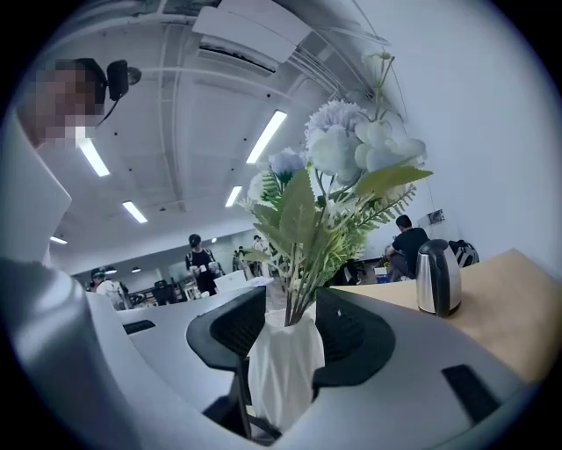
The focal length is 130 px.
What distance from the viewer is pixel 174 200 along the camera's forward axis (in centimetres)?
330.3

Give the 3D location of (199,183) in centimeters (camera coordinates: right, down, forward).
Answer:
(-240.5, -112.4, 318.4)

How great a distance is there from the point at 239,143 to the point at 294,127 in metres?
1.205

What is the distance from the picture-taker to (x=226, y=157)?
2749 mm

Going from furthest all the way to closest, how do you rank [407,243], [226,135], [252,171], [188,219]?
1. [188,219]
2. [252,171]
3. [226,135]
4. [407,243]

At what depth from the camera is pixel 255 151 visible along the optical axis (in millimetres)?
2145

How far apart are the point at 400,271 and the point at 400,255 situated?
20.9cm

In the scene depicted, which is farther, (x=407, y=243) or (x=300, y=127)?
(x=300, y=127)

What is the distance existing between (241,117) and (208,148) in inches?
37.78

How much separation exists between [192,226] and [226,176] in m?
2.283

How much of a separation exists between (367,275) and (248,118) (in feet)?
11.837

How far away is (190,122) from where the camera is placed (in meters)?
1.599

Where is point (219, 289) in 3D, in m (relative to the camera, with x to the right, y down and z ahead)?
(-0.795, 0.773, 1.380)

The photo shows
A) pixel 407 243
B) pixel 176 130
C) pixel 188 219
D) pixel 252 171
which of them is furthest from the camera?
pixel 188 219

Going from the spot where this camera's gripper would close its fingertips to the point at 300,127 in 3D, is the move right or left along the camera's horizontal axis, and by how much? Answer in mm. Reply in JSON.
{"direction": "right", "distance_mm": 279}

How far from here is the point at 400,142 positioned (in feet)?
5.161

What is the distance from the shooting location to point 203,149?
2282mm

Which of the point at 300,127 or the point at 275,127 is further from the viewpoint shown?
the point at 300,127

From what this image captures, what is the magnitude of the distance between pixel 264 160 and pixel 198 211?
3.150 meters

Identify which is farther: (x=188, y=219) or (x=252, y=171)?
(x=188, y=219)

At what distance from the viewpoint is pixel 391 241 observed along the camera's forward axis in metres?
2.146

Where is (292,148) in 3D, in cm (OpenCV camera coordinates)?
(12.8, -176.5, 283.8)

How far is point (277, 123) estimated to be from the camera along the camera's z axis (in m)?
1.683

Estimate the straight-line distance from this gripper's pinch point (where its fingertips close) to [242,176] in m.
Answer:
3.741

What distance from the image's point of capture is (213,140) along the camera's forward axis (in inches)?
85.55

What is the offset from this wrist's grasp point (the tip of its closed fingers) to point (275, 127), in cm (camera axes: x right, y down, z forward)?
(-17.6, -151.5, 165.1)

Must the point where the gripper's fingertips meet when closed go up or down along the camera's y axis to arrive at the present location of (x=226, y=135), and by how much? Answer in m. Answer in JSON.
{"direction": "up", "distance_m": 1.790}
